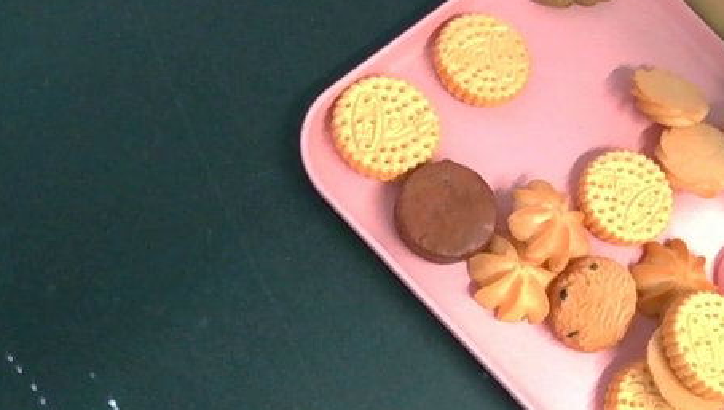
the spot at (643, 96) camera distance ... 12.6 in
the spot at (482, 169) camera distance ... 12.6 in
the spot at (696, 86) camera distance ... 13.7 in
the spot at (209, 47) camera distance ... 12.8 in
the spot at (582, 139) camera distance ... 13.0 in
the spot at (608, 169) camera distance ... 12.5 in
